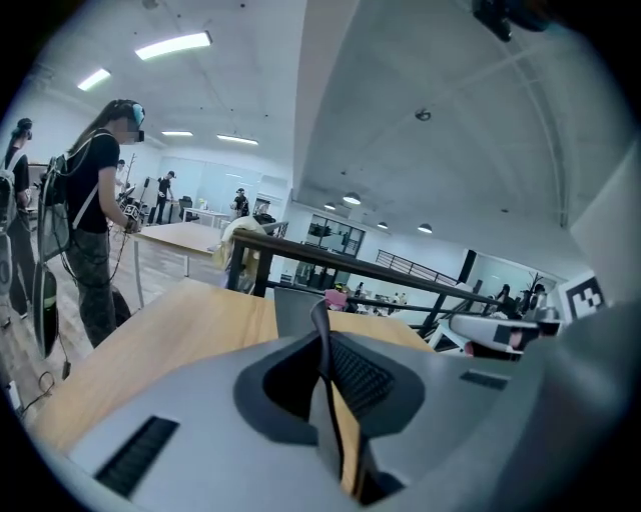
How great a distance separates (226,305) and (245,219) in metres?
0.437

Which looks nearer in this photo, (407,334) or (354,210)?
(407,334)

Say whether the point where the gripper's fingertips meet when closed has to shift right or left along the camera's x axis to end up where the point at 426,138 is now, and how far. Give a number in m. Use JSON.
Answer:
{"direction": "right", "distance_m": 1.977}

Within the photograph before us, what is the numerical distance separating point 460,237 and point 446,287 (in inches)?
206.76

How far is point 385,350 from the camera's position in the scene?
7.3cm

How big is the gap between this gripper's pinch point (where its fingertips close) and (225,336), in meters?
0.427

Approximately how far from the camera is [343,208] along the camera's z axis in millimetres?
6512

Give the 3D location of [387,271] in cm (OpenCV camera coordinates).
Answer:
(39.6, 8.5, 86.2)

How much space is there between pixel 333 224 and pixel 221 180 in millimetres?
4776

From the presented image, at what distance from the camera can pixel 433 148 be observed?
221.2cm

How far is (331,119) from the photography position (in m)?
2.477

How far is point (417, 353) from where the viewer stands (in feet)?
0.201

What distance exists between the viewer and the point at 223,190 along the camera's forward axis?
13.474 ft

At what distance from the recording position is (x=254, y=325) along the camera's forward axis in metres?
0.465

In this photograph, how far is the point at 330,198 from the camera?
20.179 feet

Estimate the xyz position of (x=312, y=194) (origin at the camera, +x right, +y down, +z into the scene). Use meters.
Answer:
(-0.340, -2.660, 6.075)

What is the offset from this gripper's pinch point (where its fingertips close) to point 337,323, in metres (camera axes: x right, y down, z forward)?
(0.063, 0.242, 0.530)

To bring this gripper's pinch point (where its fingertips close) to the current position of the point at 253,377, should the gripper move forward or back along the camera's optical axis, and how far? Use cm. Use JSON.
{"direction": "back", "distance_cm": 5.8}

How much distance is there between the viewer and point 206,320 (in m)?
0.395

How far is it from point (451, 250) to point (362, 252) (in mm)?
3924

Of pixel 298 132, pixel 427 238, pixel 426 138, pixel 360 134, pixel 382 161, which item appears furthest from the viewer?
pixel 427 238

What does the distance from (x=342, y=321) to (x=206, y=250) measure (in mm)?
999

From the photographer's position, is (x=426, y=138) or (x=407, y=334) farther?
(x=426, y=138)

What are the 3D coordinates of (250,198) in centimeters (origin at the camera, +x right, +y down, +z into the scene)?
(-223.8, -188.8, 439.1)

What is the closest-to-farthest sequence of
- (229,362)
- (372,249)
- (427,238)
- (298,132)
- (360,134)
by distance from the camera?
1. (229,362)
2. (298,132)
3. (360,134)
4. (427,238)
5. (372,249)

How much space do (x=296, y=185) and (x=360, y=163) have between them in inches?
75.60

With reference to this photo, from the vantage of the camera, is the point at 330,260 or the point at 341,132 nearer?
the point at 330,260
